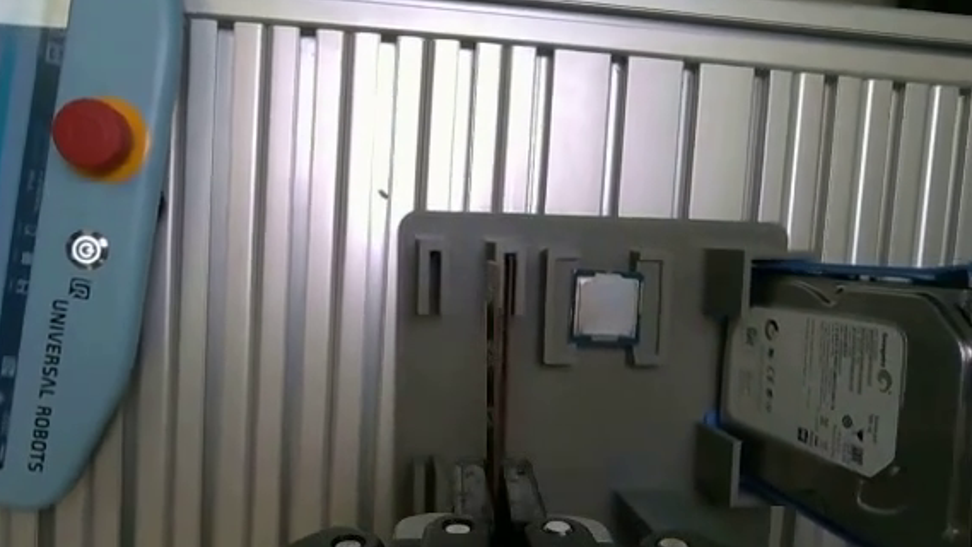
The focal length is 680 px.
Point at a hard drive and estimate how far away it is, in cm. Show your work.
Position in the image: (854, 394)
Opposite edges: (854, 267), (854, 541)
Size in pixels = 541 − 267 = 274 px
Physical size ≈ 10.7 cm
Distance = focal length × physical size ÷ size in pixels = 680 × 10.7 ÷ 274 = 26.6 cm
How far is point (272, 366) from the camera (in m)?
0.342
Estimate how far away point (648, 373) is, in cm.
35.5
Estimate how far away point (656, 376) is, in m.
0.355
